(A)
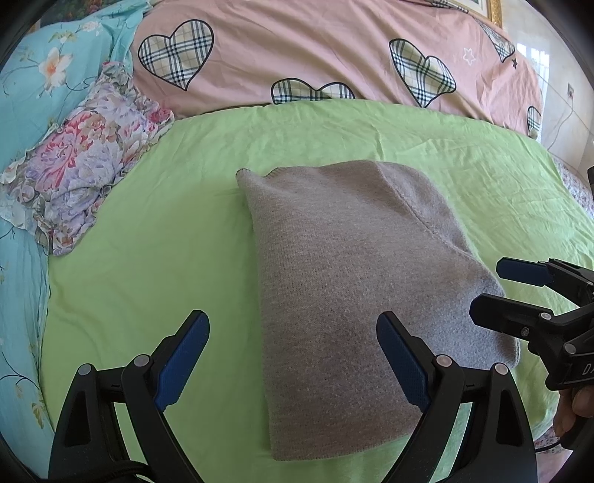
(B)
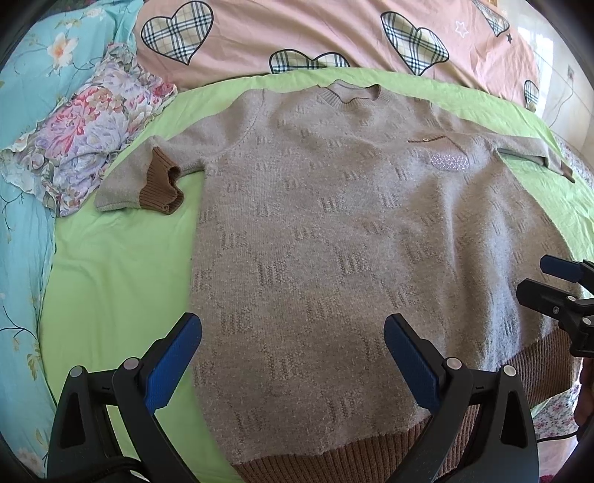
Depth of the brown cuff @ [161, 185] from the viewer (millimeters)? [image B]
241 mm from the camera.
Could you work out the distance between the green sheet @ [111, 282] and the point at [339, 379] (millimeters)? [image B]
Approximately 246 mm.
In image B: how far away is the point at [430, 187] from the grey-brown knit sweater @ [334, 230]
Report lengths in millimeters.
About 144 mm apart.
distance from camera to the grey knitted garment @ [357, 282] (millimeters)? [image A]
Close to 153 mm.
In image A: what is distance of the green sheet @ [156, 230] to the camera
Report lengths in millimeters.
About 283 mm from the camera.
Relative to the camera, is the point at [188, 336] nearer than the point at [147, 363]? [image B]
No
